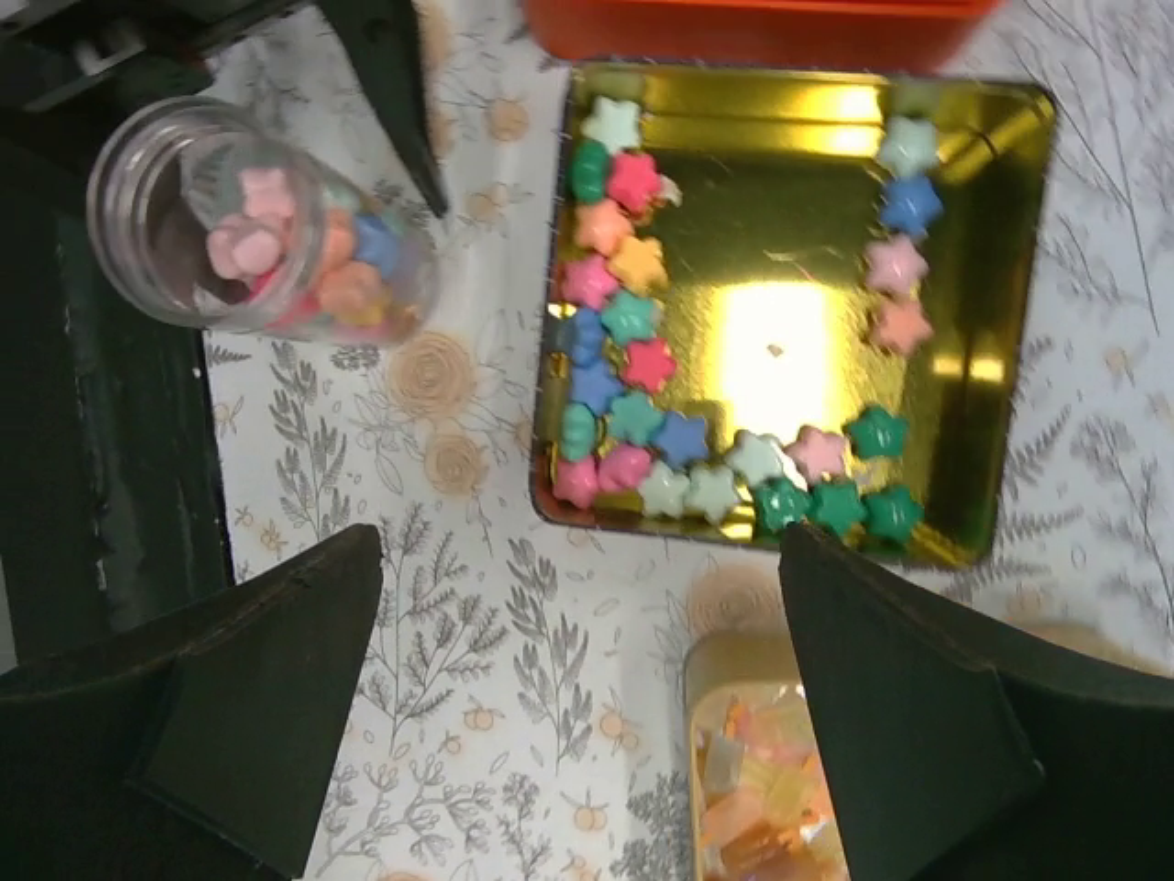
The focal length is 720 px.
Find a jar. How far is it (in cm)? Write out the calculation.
Position in the image: (222, 230)
Endpoints: (101, 150), (393, 340)
Size in the image = sqrt((393 - 101)**2 + (340 - 150)**2) = 348 px
True size ~ 11.9 cm
Distance = focal length * true size / size in the image = 720 * 11.9 / 348 = 24.6 cm
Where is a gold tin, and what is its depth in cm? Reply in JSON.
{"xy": [730, 669], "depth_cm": 27.7}
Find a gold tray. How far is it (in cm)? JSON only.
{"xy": [767, 151], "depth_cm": 29.8}
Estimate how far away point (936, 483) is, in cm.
29.4
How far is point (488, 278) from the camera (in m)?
0.319
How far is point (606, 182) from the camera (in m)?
0.292
